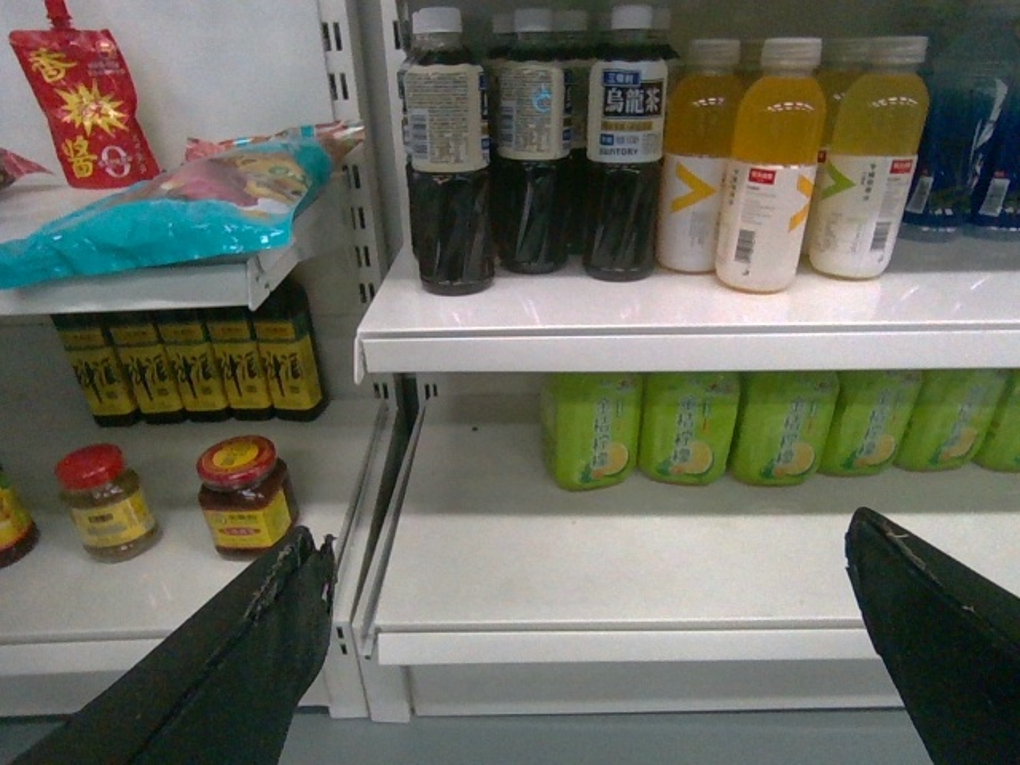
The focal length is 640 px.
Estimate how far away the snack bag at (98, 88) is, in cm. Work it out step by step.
Actual size ≈ 9.3 cm
Opposite edges: (45, 111), (129, 76)
Size in pixels = sqrt((129 - 45)^2 + (111 - 76)^2) = 91 px
Depth = focal length * actual size / size in pixels = 640 * 9.3 / 91 = 65.4 cm
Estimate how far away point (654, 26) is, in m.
0.517
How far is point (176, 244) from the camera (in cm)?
43.2
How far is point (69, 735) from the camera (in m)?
0.062
